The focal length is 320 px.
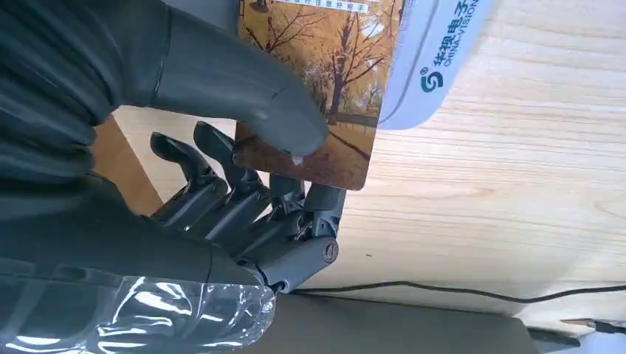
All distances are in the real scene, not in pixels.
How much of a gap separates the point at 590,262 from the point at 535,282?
2.31 inches

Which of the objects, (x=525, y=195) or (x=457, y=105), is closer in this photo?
(x=457, y=105)

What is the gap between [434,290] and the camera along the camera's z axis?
1.188 ft

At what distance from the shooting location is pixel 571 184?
0.203m

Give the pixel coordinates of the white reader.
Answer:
(431, 58)

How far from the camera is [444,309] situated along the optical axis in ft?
1.298

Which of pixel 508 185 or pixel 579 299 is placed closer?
pixel 508 185

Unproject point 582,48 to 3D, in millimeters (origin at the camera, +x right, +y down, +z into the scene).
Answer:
(111, -54, 130)

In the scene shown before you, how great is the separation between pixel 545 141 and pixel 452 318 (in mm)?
285

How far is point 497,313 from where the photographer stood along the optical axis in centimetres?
40.0

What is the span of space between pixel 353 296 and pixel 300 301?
68mm

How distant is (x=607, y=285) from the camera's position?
323mm

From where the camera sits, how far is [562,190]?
0.209m

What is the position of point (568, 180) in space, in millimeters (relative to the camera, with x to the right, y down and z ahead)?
(161, 1, 200)

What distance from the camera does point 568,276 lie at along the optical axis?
316mm

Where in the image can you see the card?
(325,81)

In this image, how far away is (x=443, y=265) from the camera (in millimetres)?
322

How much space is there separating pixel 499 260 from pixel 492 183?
133 millimetres

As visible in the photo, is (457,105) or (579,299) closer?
(457,105)
